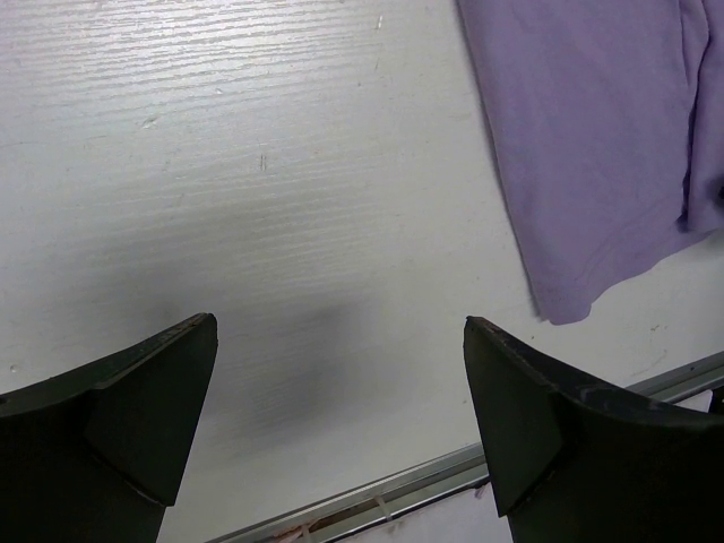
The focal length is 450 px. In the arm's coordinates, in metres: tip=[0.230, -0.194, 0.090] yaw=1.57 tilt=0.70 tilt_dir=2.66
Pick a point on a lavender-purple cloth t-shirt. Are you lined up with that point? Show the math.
Lavender-purple cloth t-shirt: at (602, 91)
Where the gripper would land, going straight down: (287, 269)
Offset right in the picture ~ 0.182 m
Offset up in the picture ~ 0.089 m
Picture right, in the arm's axes = (cos(yaw), sin(yaw)) = (cos(1.57), sin(1.57)) = (0.001, 1.000)
Picture up, in the arm's axes = (-sin(yaw), cos(yaw)) = (-1.000, 0.001)
Move = offset right * picture right + offset up * picture up = 0.182 * (0.001, 1.000) + 0.089 * (-1.000, 0.001) = (-0.089, 0.182) m
New position = tip + move = (0.230, -0.194) + (-0.089, 0.182) = (0.141, -0.012) m
Distance to move = sqrt((-0.089)**2 + 0.182**2) = 0.203 m
Lined up (within 0.02 m)? 0.203 >= 0.02, so no
